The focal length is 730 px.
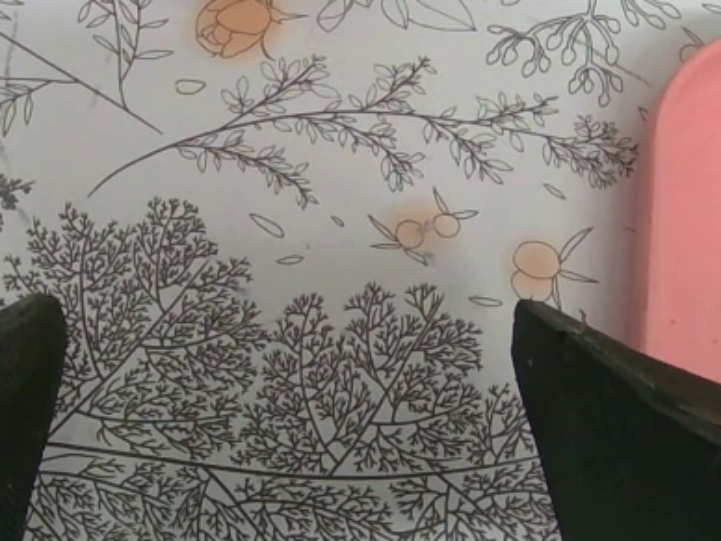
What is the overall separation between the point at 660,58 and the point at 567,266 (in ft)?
0.202

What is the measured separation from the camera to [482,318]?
0.172m

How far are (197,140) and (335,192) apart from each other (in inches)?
1.37

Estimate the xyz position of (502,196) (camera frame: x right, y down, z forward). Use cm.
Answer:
(3.4, -1.8, 17.8)

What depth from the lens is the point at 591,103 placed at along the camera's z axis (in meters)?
0.186

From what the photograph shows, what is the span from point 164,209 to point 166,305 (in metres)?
0.022

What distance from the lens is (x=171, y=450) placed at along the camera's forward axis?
6.13 inches

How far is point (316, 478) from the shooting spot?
6.30 inches

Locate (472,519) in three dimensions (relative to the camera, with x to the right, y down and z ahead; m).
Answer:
(0.024, 0.053, 0.164)

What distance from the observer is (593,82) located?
18.7cm

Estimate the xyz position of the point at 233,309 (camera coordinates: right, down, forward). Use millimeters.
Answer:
(-29, 9, 163)

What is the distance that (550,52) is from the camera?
18.6 centimetres

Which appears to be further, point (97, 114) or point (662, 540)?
point (97, 114)

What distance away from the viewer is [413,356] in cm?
16.8

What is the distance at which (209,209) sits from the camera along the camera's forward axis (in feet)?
0.544

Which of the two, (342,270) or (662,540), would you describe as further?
(342,270)

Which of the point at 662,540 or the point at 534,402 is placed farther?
the point at 534,402

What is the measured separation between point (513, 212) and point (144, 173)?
0.288 ft

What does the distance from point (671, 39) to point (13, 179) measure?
6.60 inches

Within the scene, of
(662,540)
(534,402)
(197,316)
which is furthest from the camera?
(197,316)

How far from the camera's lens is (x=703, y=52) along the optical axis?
0.175 meters

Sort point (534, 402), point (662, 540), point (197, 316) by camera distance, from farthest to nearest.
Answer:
point (197, 316)
point (534, 402)
point (662, 540)

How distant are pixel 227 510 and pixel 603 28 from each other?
0.487 ft
